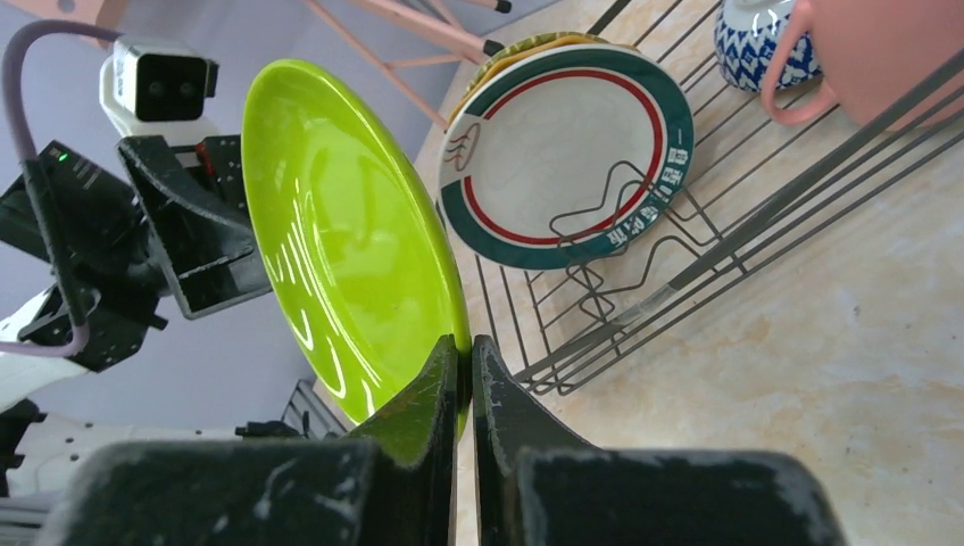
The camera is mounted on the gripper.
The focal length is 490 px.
If the pink mug is the target, which direction of camera turn would worsen the aim, left or right?
Options: left | right
left
Between saying the pink mug is on the photo's right and saying it is on the photo's left, which is accurate, the second or the first?
Options: the first | the second
the first
